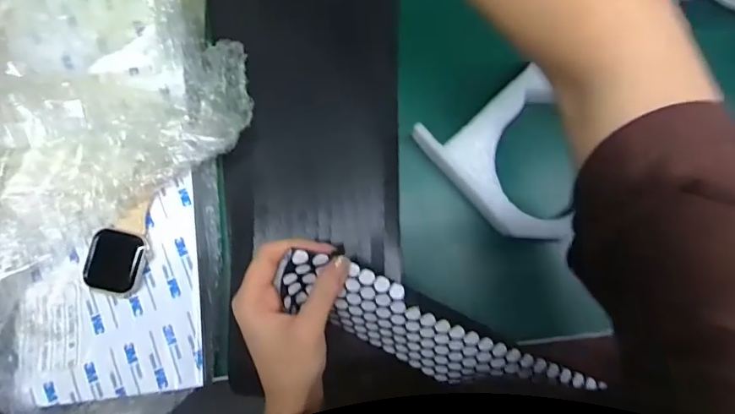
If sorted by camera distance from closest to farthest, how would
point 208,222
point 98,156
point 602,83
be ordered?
point 602,83 < point 98,156 < point 208,222

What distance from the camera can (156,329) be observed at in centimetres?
31.9

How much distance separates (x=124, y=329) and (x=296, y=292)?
0.122 m

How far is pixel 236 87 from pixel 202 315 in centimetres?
15.7

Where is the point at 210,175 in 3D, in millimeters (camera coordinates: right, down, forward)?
(-115, -23, 350)

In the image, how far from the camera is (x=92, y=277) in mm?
307

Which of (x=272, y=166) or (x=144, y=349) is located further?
(x=272, y=166)

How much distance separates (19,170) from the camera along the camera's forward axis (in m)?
0.310

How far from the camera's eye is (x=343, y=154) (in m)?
0.366

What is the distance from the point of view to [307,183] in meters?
0.363

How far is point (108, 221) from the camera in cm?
32.5

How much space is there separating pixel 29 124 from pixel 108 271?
0.347 feet

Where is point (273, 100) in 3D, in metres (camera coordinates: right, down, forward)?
(-0.074, -0.084, 0.375)

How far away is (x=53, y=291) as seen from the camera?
323 millimetres

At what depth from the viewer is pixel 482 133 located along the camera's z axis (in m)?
0.338

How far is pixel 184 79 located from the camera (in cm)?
33.7

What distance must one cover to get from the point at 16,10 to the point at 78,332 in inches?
9.05

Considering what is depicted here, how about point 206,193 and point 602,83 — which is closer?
point 602,83

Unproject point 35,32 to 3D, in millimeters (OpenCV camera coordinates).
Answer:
(-233, -123, 335)

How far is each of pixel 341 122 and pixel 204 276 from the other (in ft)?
0.500

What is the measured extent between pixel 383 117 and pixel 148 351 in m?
0.234

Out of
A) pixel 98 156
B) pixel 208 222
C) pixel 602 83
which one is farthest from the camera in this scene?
pixel 208 222

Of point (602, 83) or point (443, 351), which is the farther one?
point (443, 351)
